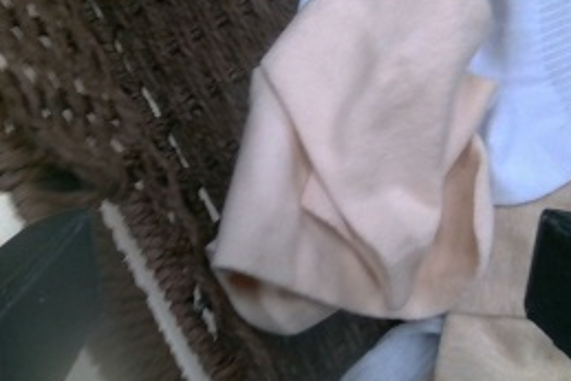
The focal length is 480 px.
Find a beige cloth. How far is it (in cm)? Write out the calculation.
Pixel: (358, 221)
Edge pixels: (245, 131), (474, 134)
Apparent size = √((474 − 245)² + (134 − 131)²) = 229 px
Real size ≈ 8.2 cm
Distance = focal length × real size ÷ apparent size = 480 × 8.2 ÷ 229 = 17.2 cm
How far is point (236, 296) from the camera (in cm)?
16.6
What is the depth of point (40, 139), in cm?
11.5
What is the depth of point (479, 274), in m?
0.161
